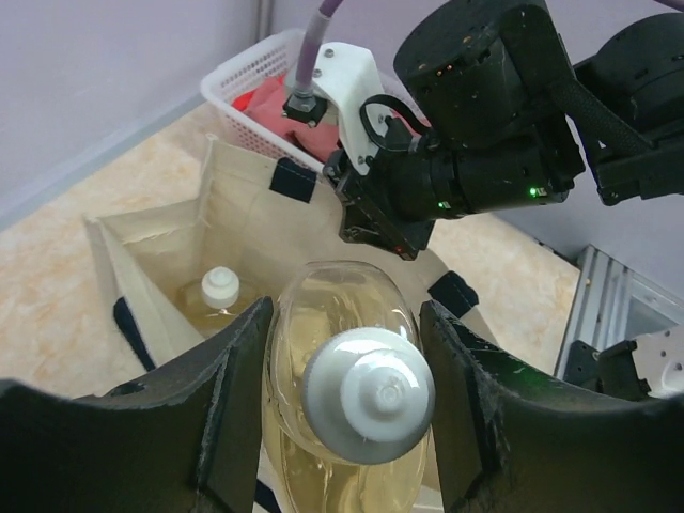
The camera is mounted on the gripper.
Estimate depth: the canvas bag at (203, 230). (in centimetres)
34.5
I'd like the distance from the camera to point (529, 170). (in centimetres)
22.0
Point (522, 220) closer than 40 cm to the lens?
no
